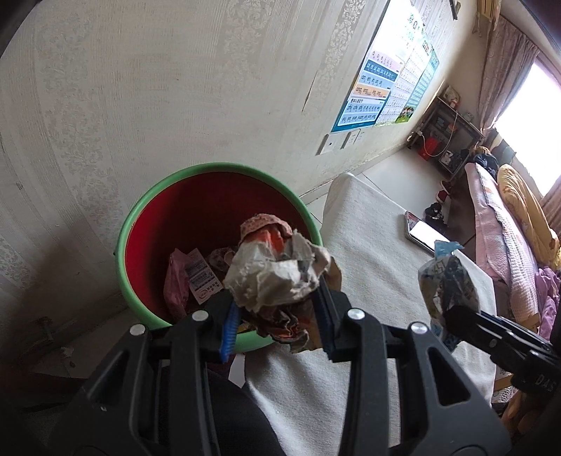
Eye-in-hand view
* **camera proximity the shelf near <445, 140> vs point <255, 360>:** Point <255, 360>.
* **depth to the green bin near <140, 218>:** 23.1 cm.
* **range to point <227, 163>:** 29.4 cm.
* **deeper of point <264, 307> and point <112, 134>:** Point <112, 134>.
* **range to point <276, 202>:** 30.5 cm.
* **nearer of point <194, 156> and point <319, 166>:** Point <194, 156>.
